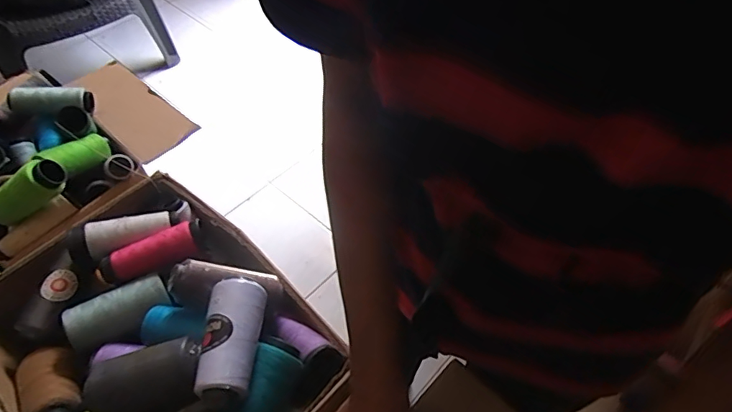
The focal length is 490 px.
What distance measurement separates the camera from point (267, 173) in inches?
81.96

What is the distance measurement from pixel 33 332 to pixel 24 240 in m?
0.18

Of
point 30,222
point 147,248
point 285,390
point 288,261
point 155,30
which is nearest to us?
point 285,390

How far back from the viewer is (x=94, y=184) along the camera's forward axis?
2.374ft

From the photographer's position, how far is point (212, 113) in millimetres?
2002

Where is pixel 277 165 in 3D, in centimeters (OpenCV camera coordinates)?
(-38.3, -17.7, 211.2)

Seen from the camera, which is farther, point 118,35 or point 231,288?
point 118,35

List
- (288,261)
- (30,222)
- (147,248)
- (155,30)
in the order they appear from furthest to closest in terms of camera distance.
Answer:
1. (155,30)
2. (288,261)
3. (30,222)
4. (147,248)

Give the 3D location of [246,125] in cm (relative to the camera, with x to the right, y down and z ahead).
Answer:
(-51.6, -34.6, 209.2)

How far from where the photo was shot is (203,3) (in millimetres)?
2120

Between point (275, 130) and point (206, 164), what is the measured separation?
38.5 centimetres

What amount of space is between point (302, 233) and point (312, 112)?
941 millimetres

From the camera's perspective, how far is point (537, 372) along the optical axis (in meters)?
0.45

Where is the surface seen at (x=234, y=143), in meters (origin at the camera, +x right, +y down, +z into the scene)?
(-0.552, -0.260, 2.032)

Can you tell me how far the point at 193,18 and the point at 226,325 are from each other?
76.10 inches

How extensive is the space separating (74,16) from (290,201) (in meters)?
0.92

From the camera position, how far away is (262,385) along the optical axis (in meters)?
0.44

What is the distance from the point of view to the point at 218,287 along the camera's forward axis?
46.1cm

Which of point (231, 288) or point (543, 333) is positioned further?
point (231, 288)

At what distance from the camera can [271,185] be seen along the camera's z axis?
155.9cm

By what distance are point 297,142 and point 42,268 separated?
5.497 ft

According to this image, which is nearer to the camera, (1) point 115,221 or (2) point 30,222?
(1) point 115,221

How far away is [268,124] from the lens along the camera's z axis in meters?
2.16
